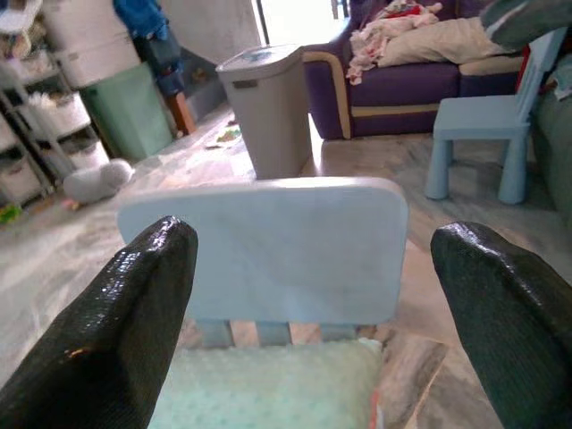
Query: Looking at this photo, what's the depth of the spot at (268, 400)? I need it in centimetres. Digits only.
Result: 39.6
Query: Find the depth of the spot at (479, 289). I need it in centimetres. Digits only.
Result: 8.0
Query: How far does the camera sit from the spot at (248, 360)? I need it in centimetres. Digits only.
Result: 45.6
